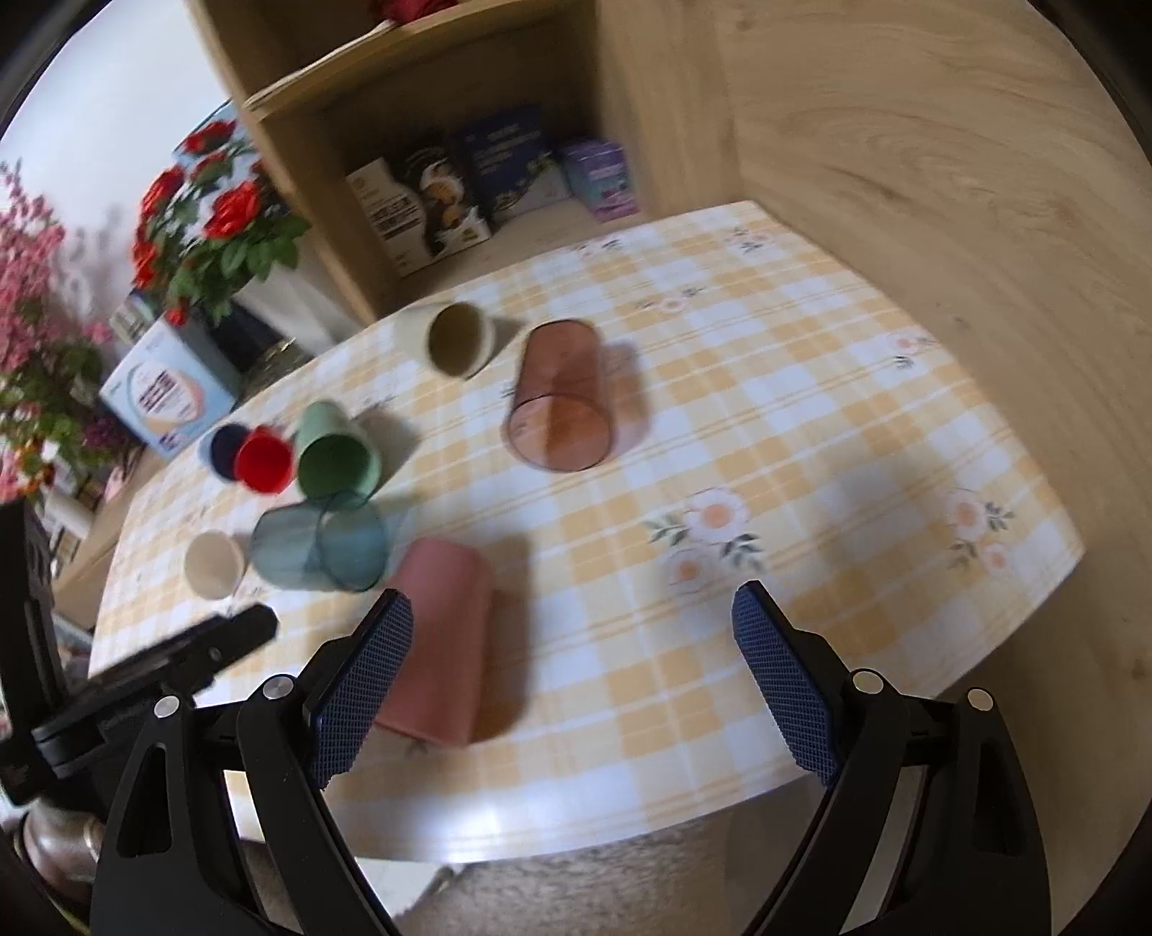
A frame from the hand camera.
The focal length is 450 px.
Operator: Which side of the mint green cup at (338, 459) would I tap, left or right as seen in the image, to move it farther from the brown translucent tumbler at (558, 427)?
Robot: right
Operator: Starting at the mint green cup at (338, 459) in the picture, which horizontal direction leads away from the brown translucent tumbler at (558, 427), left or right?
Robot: left
